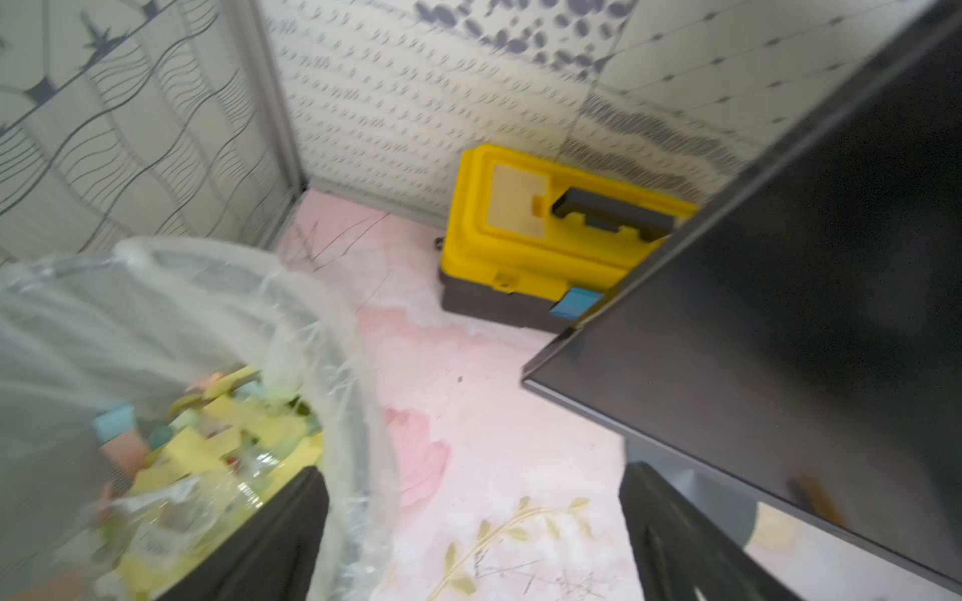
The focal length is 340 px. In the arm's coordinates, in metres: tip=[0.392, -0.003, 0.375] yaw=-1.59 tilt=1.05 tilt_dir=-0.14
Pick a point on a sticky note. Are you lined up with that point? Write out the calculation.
Sticky note: pixel (111, 422)
Going straight down, the gripper lands at: (410, 512)
Error right in the image ≈ -0.238 m
Error up in the image ≈ 0.050 m
Image right, in the arm's axes = (cos(yaw), sin(yaw)) = (cos(-1.59), sin(-1.59)) = (-0.019, -1.000)
Image up, in the arm's axes = (-sin(yaw), cos(yaw)) = (1.000, -0.019)
Move = error right × image right + error up × image up = -0.238 × (-0.019, -1.000) + 0.050 × (1.000, -0.019) = (0.055, 0.237) m
New position = tip + move = (0.392, -0.003) + (0.055, 0.237) = (0.447, 0.234) m
Distance to move = √(0.055² + 0.237²) = 0.243 m
Lined up (within 0.02 m)? 0.243 ≥ 0.02, so no
